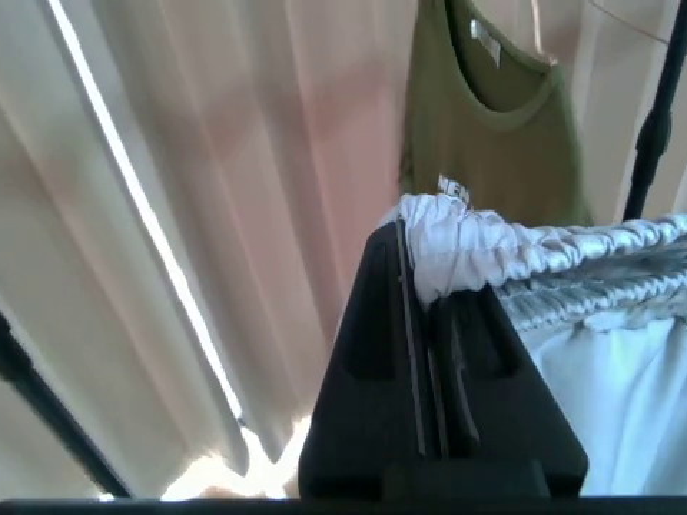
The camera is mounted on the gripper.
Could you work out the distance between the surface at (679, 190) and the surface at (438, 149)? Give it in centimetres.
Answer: 94
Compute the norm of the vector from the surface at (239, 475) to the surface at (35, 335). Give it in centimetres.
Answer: 55
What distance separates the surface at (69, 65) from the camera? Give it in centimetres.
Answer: 57
